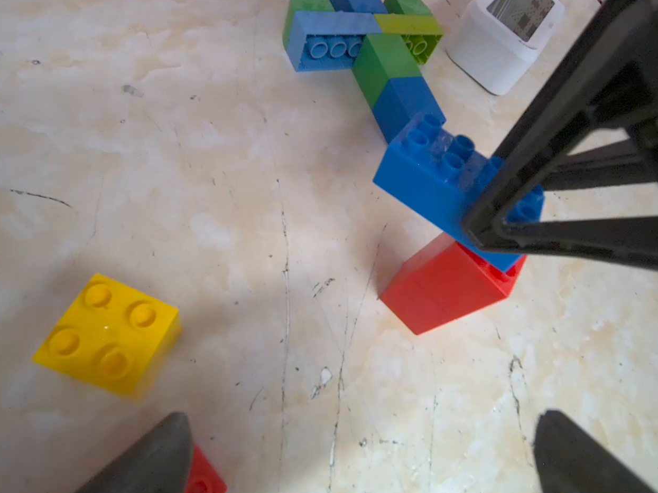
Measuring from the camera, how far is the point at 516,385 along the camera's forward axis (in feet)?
0.719

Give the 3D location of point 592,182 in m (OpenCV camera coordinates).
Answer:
(0.103, -0.023, 0.129)

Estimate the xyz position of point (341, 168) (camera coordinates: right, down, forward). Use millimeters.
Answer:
(10, -50, 240)

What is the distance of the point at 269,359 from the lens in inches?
7.23

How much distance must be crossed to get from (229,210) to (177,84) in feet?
0.280

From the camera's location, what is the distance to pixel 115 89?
212mm

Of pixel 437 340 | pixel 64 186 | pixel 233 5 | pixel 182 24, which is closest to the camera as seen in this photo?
pixel 64 186

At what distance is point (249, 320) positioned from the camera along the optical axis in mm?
188

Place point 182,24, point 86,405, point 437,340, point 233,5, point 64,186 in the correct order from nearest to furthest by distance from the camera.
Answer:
1. point 86,405
2. point 64,186
3. point 437,340
4. point 182,24
5. point 233,5

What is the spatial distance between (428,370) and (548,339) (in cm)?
10.2

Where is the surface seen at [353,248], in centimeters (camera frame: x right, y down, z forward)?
(1.6, 0.1, 22.0)

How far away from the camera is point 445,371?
20.8cm

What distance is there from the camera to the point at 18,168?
0.600 feet

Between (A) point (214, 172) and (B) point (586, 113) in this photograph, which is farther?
(A) point (214, 172)

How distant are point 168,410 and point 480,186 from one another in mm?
157

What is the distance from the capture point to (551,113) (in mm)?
85

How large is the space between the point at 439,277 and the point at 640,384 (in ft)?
0.713

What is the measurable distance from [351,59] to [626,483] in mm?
276

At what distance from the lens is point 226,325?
0.603 feet

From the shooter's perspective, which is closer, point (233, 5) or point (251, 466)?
point (251, 466)

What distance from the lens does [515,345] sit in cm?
22.9

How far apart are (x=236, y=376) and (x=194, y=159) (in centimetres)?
11.5

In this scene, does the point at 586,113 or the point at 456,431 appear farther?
the point at 456,431
